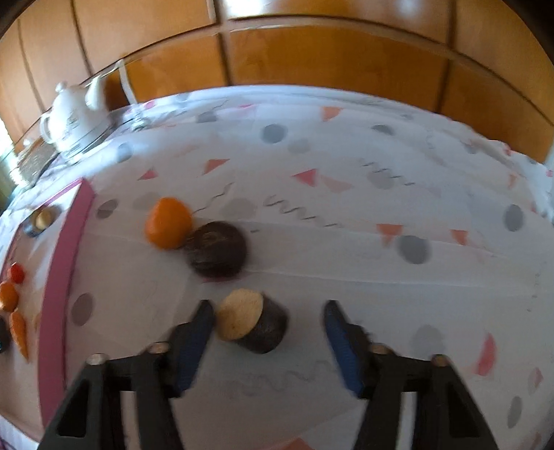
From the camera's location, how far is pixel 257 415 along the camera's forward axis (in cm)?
8.9

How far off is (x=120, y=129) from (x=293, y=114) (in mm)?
391

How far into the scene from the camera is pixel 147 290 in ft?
0.463

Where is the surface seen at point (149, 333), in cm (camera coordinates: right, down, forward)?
(-8.5, 7.2, 12.0)

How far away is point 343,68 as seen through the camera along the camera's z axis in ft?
0.972

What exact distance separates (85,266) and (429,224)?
325 millimetres

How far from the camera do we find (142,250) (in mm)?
165

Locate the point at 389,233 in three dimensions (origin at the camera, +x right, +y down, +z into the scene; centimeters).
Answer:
(9.2, 0.5, 16.7)

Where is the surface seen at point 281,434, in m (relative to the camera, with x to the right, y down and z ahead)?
(0.004, 0.112, 0.081)

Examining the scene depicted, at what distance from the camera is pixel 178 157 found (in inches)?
9.93

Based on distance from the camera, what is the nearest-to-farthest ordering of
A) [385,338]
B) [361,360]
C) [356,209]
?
[361,360], [385,338], [356,209]

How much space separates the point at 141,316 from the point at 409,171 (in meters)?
0.289

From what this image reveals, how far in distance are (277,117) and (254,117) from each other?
0.029m

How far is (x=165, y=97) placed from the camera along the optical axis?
367 millimetres

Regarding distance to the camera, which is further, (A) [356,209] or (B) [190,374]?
(A) [356,209]

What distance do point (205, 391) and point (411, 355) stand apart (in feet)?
0.424

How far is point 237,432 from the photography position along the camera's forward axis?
0.082 m

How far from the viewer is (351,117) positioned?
0.243 metres

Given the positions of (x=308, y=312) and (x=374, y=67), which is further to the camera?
(x=374, y=67)

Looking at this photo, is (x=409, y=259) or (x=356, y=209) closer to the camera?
(x=409, y=259)

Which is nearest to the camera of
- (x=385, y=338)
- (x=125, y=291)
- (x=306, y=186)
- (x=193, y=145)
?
(x=385, y=338)

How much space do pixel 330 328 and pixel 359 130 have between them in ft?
0.773

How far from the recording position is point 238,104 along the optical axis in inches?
12.49
